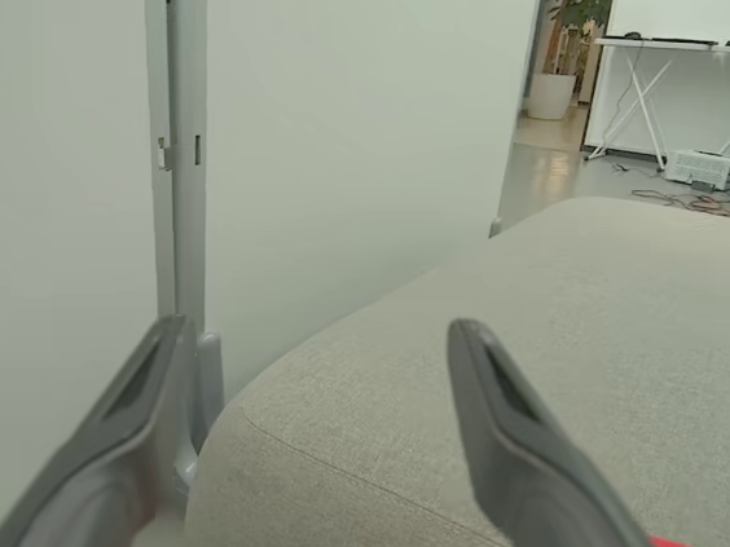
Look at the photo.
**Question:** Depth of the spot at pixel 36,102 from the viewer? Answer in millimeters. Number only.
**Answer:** 555

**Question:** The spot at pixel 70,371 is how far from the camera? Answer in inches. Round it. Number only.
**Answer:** 26

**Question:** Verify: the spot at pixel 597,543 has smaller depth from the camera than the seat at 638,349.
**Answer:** yes

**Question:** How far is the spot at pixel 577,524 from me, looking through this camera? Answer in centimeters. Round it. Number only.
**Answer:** 7

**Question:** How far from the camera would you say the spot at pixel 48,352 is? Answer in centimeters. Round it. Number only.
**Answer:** 63

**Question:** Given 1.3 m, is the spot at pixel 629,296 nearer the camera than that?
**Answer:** yes

